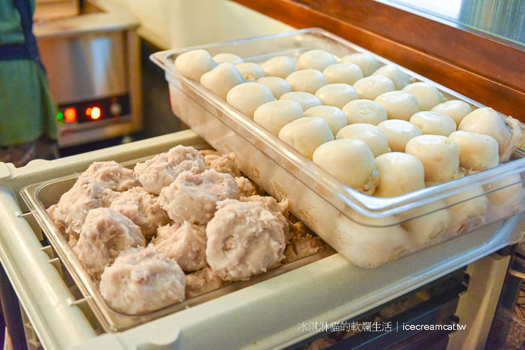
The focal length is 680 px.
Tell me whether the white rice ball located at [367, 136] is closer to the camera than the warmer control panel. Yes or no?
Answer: yes
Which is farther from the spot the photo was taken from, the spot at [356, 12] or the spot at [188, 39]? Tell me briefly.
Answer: The spot at [188, 39], I'd say.
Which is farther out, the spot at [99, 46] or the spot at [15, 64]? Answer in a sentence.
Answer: It would be the spot at [99, 46].
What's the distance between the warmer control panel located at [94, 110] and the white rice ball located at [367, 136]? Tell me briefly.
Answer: Estimated: 3.6 ft.
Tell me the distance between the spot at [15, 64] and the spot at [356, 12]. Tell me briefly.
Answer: Somewhere around 2.2 ft.
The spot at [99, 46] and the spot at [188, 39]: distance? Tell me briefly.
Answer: Straight line: 0.7 ft.
